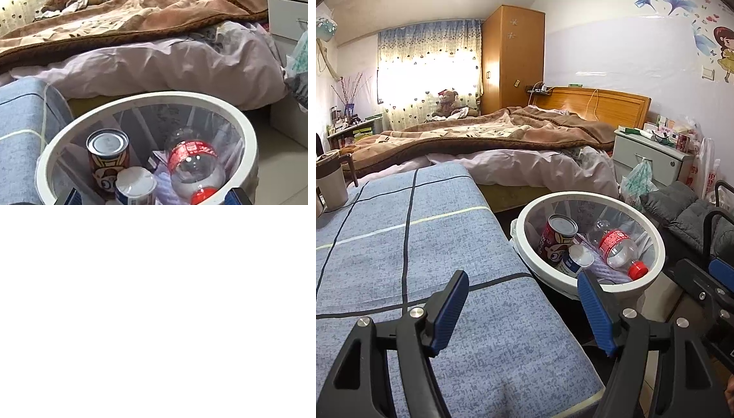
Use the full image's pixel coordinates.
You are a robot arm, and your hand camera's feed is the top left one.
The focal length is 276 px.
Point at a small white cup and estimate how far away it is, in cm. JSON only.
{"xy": [134, 194], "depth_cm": 29.6}
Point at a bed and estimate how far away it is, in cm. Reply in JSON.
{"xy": [152, 39], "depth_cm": 81.7}
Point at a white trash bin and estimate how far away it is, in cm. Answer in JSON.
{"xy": [62, 146], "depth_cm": 33.2}
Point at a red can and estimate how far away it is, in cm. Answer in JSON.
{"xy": [108, 157], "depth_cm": 30.6}
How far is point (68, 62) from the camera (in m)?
0.759
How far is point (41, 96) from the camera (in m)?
0.507
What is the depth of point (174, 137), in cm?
37.4
